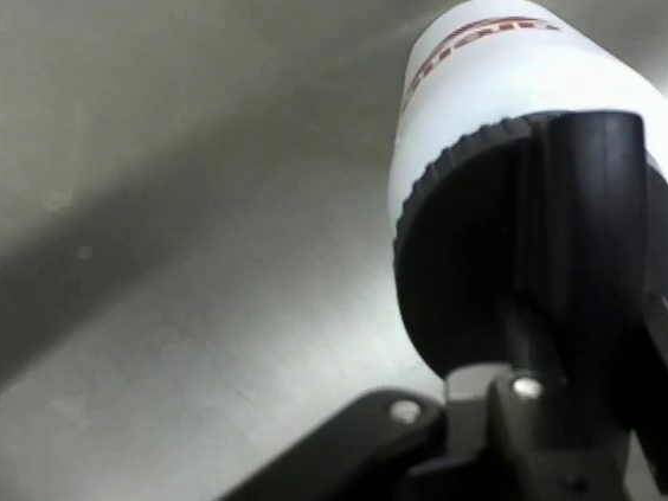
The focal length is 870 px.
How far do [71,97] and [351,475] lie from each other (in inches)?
15.29

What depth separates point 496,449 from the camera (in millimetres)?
114

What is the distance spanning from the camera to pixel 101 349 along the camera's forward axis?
0.504m

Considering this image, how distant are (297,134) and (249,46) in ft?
0.160

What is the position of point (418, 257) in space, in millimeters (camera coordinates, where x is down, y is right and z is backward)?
(2, 19, -188)

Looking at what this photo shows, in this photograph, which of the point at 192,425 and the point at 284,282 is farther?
the point at 192,425

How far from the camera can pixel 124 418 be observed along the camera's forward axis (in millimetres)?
517

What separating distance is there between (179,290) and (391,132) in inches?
5.76

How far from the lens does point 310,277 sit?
474 mm

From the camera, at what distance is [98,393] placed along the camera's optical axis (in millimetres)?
514

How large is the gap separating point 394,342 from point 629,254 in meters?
0.336

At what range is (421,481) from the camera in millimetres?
116

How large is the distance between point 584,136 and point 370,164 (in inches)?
11.90

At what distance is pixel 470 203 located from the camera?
0.180 m

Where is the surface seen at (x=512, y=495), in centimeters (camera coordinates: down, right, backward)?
(2.8, 2.1, -9.8)

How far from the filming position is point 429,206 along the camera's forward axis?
18.2 centimetres

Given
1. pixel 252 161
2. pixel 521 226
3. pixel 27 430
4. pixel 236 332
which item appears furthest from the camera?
pixel 27 430

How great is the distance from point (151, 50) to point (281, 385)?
19.4 centimetres

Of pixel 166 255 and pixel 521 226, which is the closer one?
pixel 521 226

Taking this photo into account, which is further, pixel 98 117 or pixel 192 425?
pixel 192 425

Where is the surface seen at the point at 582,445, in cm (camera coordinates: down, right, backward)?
(2.6, 3.3, -11.2)

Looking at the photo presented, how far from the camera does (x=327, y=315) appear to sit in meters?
0.481

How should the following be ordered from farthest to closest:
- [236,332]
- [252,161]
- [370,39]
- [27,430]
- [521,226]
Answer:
[27,430], [236,332], [252,161], [370,39], [521,226]
